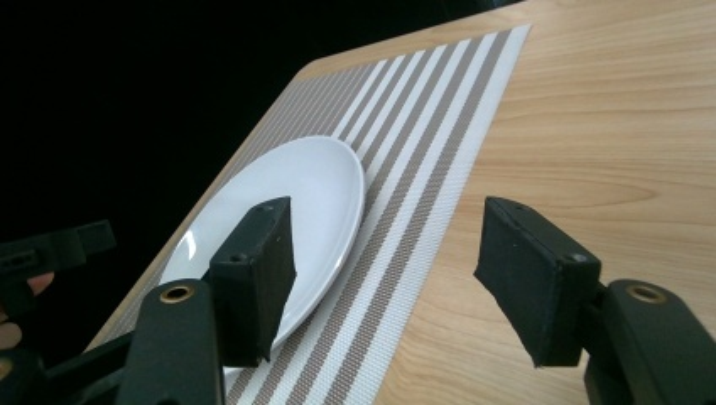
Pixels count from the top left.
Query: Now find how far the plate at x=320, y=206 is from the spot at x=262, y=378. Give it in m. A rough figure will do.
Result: roughly 0.12 m
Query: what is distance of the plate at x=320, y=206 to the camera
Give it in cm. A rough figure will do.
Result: roughly 28 cm
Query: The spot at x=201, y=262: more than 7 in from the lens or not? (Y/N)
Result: Y
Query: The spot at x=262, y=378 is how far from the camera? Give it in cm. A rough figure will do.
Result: roughly 21 cm
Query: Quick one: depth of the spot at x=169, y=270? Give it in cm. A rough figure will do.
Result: roughly 32 cm
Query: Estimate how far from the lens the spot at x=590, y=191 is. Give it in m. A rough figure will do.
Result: roughly 0.17 m
